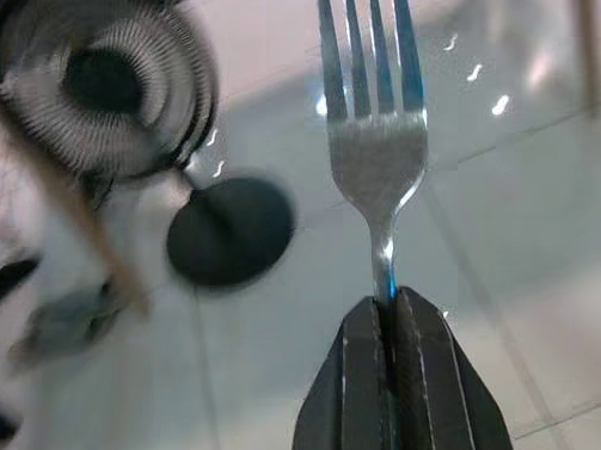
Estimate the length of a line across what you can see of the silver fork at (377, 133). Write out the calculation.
Actual span ~ 2.4 cm
Edge pixels: (329, 138), (426, 130)
Apparent span = sqrt((426 - 329)**2 + (138 - 130)**2) = 97 px
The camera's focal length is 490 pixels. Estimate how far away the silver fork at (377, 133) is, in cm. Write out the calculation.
Distance = focal length * actual span / apparent span = 490 * 2.4 / 97 = 12.1 cm
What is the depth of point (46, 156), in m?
0.712
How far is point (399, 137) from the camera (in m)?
0.115
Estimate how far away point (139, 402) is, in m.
0.909
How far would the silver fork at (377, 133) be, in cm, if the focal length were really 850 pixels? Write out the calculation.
Distance = focal length * actual span / apparent span = 850 * 2.4 / 97 = 21.0 cm
